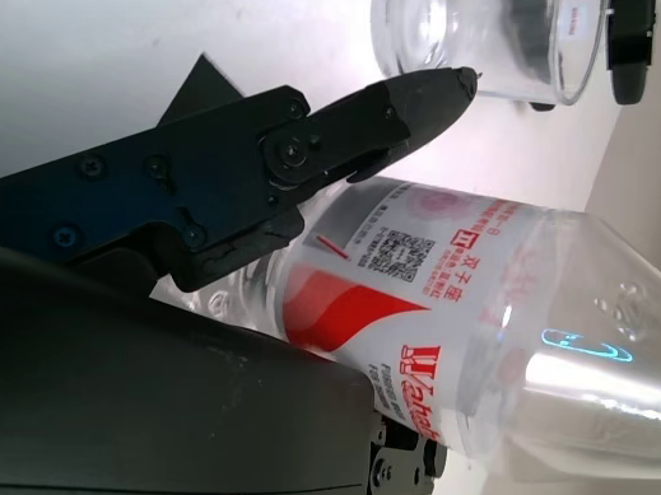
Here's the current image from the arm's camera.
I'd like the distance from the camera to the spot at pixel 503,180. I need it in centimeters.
42.3
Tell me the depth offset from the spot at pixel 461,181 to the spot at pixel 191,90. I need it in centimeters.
-18.8
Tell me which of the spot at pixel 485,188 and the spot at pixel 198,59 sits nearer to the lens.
spot at pixel 198,59
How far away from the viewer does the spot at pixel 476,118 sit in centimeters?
35.5
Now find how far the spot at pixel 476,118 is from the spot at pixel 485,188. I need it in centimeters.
6.5
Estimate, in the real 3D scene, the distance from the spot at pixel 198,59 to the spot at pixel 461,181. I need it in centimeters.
23.5
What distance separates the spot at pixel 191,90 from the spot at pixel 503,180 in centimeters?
32.0
